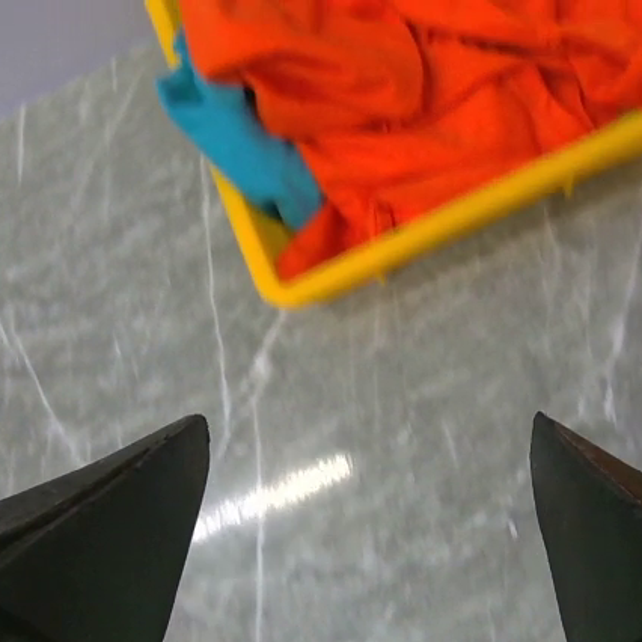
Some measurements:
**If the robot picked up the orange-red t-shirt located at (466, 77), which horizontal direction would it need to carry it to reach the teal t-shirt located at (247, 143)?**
Left

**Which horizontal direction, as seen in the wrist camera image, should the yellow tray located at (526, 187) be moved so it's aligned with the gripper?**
Left

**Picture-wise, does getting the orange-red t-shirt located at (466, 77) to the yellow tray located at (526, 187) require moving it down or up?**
Down

